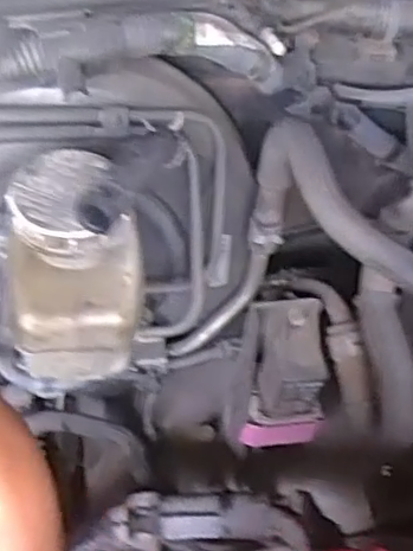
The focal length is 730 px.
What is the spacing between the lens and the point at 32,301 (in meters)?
0.327

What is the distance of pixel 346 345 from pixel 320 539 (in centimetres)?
11.9

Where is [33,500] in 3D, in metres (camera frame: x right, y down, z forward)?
(-0.040, 0.052, 0.162)

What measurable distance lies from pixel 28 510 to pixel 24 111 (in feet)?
0.938

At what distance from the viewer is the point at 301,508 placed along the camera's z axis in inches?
17.04

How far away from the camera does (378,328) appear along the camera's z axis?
1.379 ft

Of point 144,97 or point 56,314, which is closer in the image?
point 56,314

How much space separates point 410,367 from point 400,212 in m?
0.086

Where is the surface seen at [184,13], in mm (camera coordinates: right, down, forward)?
(-13, -141, 405)

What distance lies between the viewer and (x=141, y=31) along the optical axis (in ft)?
1.262

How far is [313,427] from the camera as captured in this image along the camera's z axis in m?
0.483

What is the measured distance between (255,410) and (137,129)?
0.652 feet

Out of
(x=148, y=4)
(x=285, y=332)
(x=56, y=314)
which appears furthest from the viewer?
(x=285, y=332)

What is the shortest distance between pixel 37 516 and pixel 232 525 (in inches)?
12.36

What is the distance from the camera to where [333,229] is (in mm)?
362

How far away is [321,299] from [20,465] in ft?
1.070

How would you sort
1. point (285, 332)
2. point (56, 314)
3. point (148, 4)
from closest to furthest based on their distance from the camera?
point (56, 314) → point (148, 4) → point (285, 332)

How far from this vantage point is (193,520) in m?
0.458

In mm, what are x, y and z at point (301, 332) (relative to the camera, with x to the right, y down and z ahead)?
(59, 37, 460)

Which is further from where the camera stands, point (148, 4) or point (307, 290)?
point (307, 290)

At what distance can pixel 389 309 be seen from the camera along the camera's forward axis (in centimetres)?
41.6

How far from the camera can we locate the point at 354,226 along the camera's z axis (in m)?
0.359
